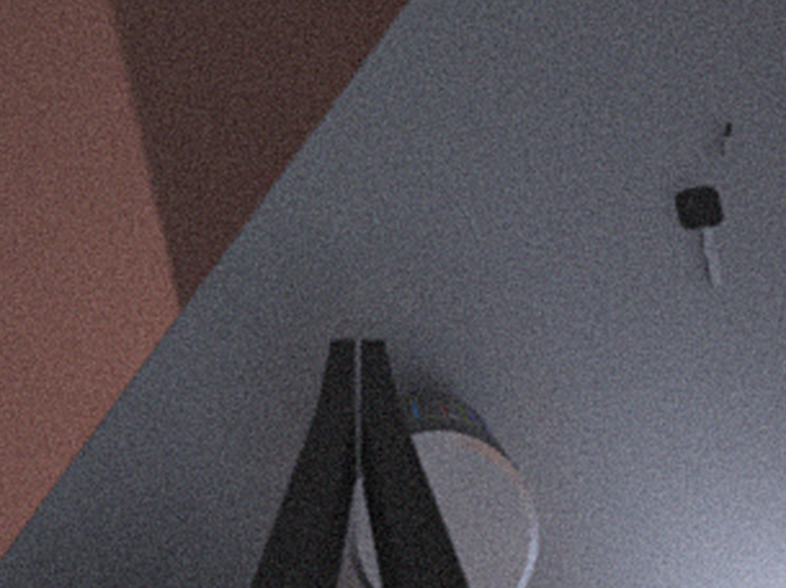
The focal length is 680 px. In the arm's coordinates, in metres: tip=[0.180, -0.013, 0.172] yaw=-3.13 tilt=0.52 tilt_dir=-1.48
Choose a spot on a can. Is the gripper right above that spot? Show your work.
Can: pixel (467, 501)
Spot straight below the gripper: (377, 317)
Gap right in the picture ~ 0.035 m
Gap up in the picture ~ -0.063 m
Picture right, in the arm's axes = (cos(yaw), sin(yaw)) = (cos(-3.13), sin(-3.13)) = (-1.000, -0.012)
Picture up, in the arm's axes = (-sin(yaw), cos(yaw)) = (0.012, -1.000)
Move = gap right * picture right + gap up * picture up = 0.035 * (-1.000, -0.012) + (-0.063) * (0.012, -1.000) = (-0.036, 0.063) m
Target = tip + move = (0.180, -0.013) + (-0.036, 0.063) = (0.144, 0.050) m
Distance to move = sqrt((-0.036)**2 + 0.063**2) = 0.073 m
Lined up (within 0.02 m)? 0.073 >= 0.02, so no
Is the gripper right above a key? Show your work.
Key: pixel (702, 220)
Spot straight below the gripper: (377, 317)
Gap right in the picture ~ 0.178 m
Gap up in the picture ~ 0.051 m
Picture right, in the arm's axes = (cos(yaw), sin(yaw)) = (cos(-3.13), sin(-3.13)) = (-1.000, -0.012)
Picture up, in the arm's axes = (-sin(yaw), cos(yaw)) = (0.012, -1.000)
Move = gap right * picture right + gap up * picture up = 0.178 * (-1.000, -0.012) + 0.051 * (0.012, -1.000) = (-0.177, -0.053) m
Target = tip + move = (0.180, -0.013) + (-0.177, -0.053) = (0.003, -0.066) m
Distance to move = sqrt((-0.177)**2 + (-0.053)**2) = 0.185 m
Lined up (within 0.02 m)? 0.185 >= 0.02, so no
